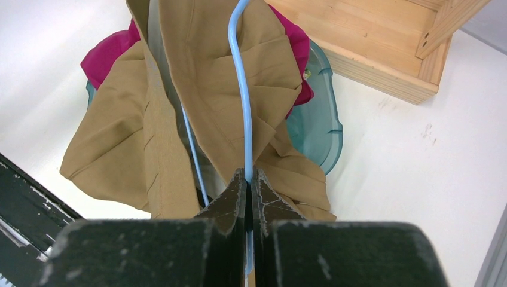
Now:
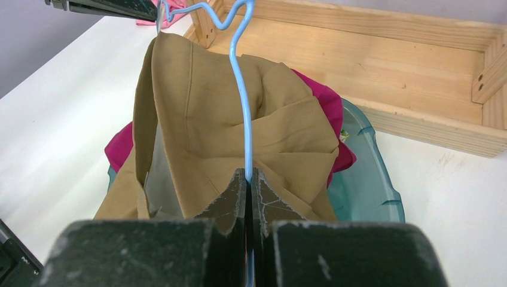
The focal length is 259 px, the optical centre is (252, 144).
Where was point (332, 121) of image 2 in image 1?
[298, 60]
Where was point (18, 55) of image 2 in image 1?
out of view
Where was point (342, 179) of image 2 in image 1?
[300, 111]
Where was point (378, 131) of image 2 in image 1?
[335, 73]
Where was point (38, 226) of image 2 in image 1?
[10, 136]
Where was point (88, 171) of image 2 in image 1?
[58, 86]
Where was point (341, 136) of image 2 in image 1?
[304, 74]
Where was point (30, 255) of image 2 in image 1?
[7, 161]
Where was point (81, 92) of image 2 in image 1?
out of view
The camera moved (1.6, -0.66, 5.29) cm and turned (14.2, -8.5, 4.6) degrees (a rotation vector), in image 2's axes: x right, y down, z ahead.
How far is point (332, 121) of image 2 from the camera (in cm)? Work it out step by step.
Match in image 1: (298, 60)
Lens distortion: small
Without the rotation = (298, 60) rotated by (-14.2, 8.5, -4.6) degrees = (331, 120)
Disparity in x = 331 - 332 = -1 px, too small to triangulate
Depth: about 34.8 cm
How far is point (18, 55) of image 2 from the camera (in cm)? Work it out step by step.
Match in image 1: out of view, so can't triangulate
Depth: about 60.9 cm
